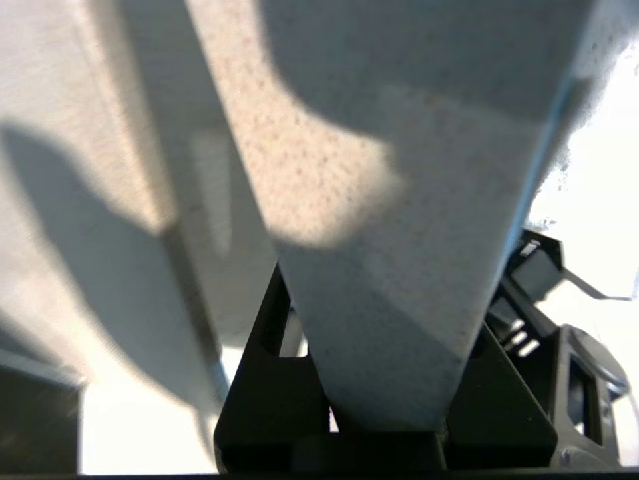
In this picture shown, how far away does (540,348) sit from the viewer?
2.105 feet

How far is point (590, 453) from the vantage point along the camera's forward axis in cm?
39.5

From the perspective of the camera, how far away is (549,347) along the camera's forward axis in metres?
0.62

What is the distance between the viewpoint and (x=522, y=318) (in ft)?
2.46
